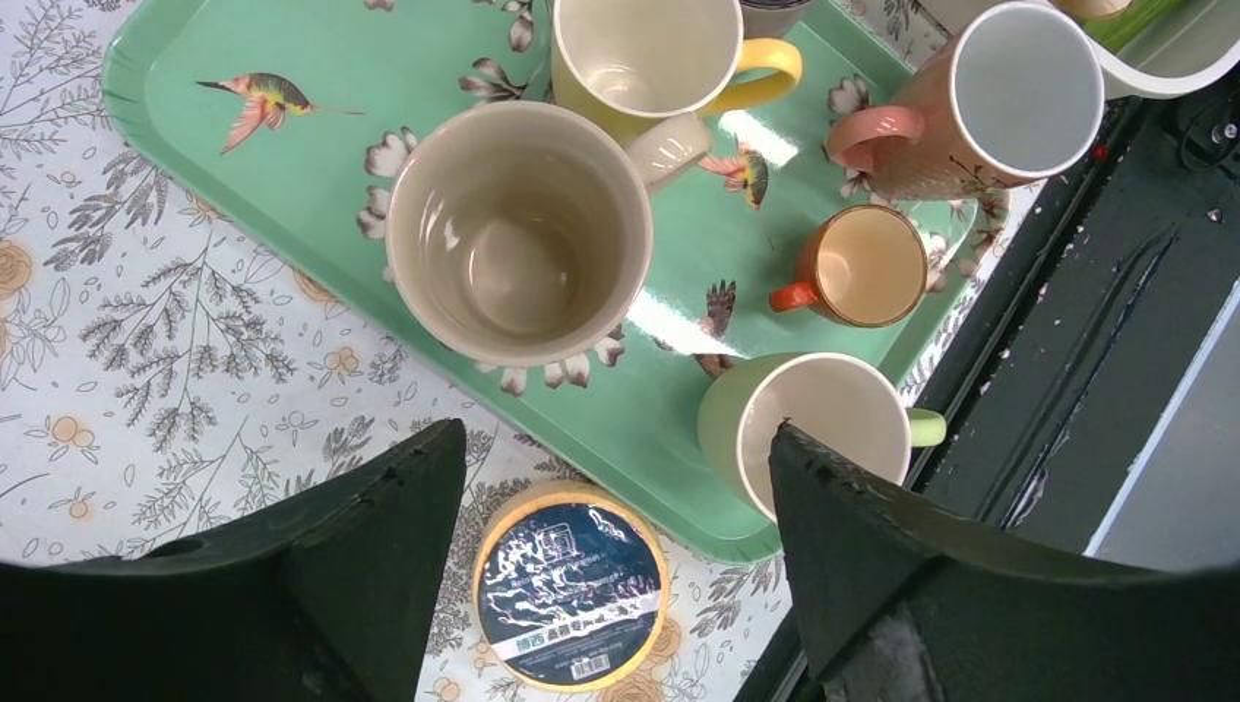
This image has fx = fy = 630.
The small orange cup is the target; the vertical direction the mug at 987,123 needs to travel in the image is down.
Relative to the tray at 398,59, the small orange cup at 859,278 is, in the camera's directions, 25.0 cm right, 12.3 cm down and 1.3 cm back.
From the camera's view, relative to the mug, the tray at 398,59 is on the left.
